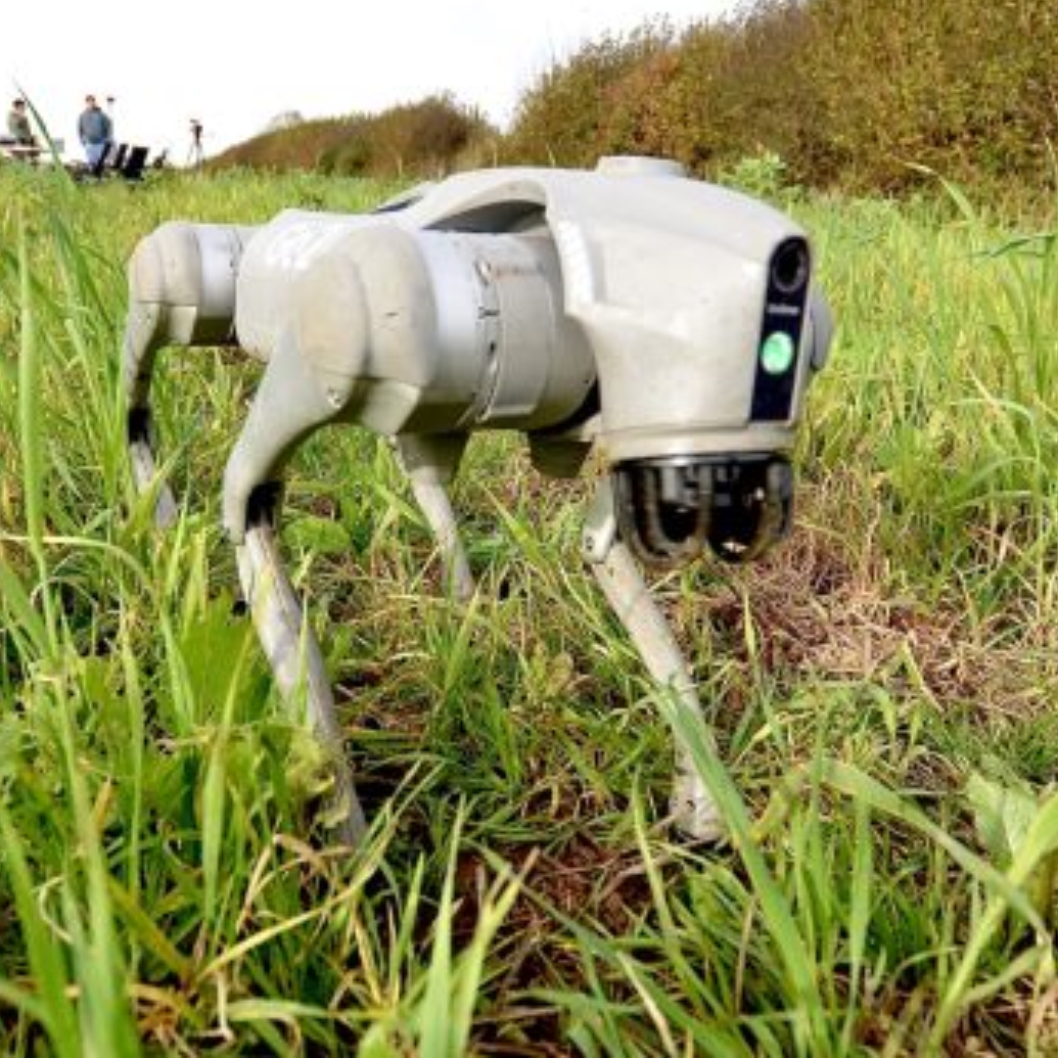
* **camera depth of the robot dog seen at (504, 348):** 34 inches
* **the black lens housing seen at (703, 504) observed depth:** 33 inches
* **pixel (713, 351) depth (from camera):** 33 inches
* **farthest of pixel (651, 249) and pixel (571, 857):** pixel (571, 857)
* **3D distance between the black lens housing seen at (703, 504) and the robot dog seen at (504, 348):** 6 inches
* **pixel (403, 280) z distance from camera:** 34 inches
